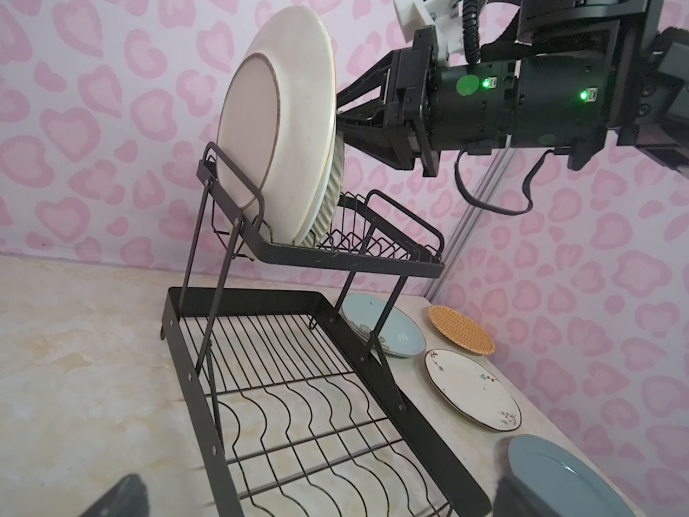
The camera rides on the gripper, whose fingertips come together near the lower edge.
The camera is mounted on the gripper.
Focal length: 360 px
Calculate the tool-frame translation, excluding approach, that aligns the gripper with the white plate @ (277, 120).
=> Left: 2.7 centimetres and up: 6.9 centimetres
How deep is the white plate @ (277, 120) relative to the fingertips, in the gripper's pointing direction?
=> About 25.9 centimetres
